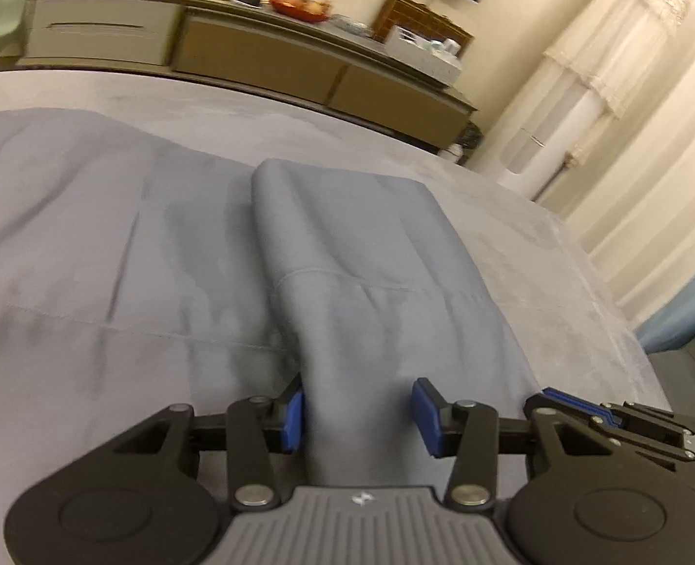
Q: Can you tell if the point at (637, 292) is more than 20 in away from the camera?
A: Yes.
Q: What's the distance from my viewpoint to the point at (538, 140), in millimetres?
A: Approximately 1415 mm.
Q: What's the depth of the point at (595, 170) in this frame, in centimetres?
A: Approximately 145.6 cm.
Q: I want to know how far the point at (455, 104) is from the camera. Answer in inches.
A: Approximately 50.1 in.
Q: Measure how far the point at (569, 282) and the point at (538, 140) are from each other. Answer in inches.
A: Approximately 53.1 in.
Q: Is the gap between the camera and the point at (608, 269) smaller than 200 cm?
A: Yes.
